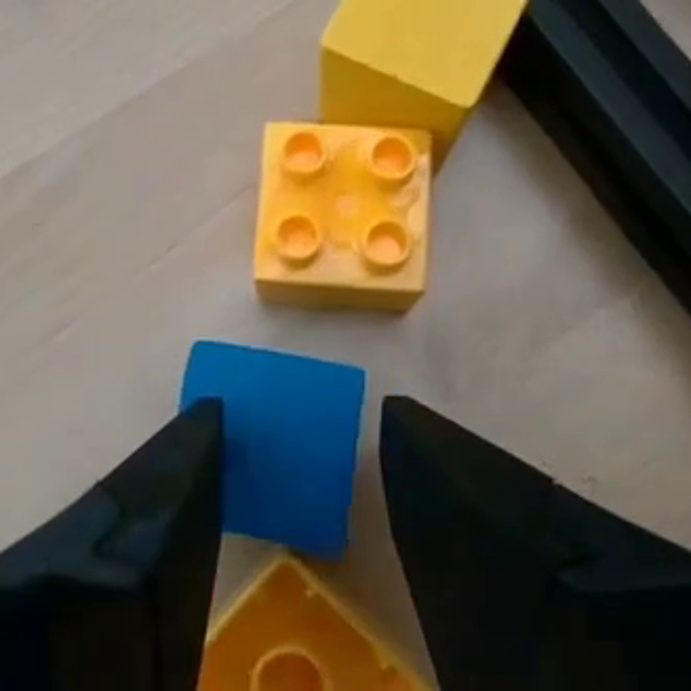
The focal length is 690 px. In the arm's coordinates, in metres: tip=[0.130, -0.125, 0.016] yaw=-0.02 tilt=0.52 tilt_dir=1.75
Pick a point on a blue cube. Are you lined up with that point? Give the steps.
Blue cube: pixel (277, 439)
Where the gripper would land: (319, 429)
Gap right in the picture ≈ -0.006 m
Gap up in the picture ≈ -0.001 m
Picture right, in the arm's axes = (cos(yaw), sin(yaw)) = (cos(-0.02), sin(-0.02)) = (1.000, -0.020)
Picture up, in the arm's axes = (-sin(yaw), cos(yaw)) = (0.020, 1.000)
Move = gap right × picture right + gap up × picture up = -0.006 × (1.000, -0.020) + (-0.001) × (0.020, 1.000) = (-0.006, -0.001) m
Target = tip + move = (0.130, -0.125) + (-0.006, -0.001) = (0.124, -0.126) m
Distance to move = √((-0.006)² + (-0.001)²) = 0.006 m
Lined up (within 0.02 m)? 0.006 < 0.02, so yes
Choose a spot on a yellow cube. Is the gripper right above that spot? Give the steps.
Yellow cube: pixel (422, 32)
Where the gripper would land: (319, 429)
Gap right in the picture ≈ 0.020 m
Gap up in the picture ≈ 0.071 m
Picture right, in the arm's axes = (cos(yaw), sin(yaw)) = (cos(-0.02), sin(-0.02)) = (1.000, -0.020)
Picture up, in the arm's axes = (-sin(yaw), cos(yaw)) = (0.020, 1.000)
Move = gap right × picture right + gap up × picture up = 0.020 × (1.000, -0.020) + 0.071 × (0.020, 1.000) = (0.021, 0.071) m
Target = tip + move = (0.130, -0.125) + (0.021, 0.071) = (0.151, -0.054) m
Distance to move = √(0.021² + 0.071²) = 0.074 m
Lined up (within 0.02 m)? 0.074 ≥ 0.02, so no
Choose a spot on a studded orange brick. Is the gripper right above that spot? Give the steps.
Studded orange brick: pixel (344, 215)
Where the gripper would land: (319, 429)
Gap right in the picture ≈ 0.005 m
Gap up in the picture ≈ 0.040 m
Picture right, in the arm's axes = (cos(yaw), sin(yaw)) = (cos(-0.02), sin(-0.02)) = (1.000, -0.020)
Picture up, in the arm's axes = (-sin(yaw), cos(yaw)) = (0.020, 1.000)
Move = gap right × picture right + gap up × picture up = 0.005 × (1.000, -0.020) + 0.040 × (0.020, 1.000) = (0.006, 0.040) m
Target = tip + move = (0.130, -0.125) + (0.006, 0.040) = (0.136, -0.085) m
Distance to move = √(0.006² + 0.040²) = 0.040 m
Lined up (within 0.02 m)? 0.040 ≥ 0.02, so no
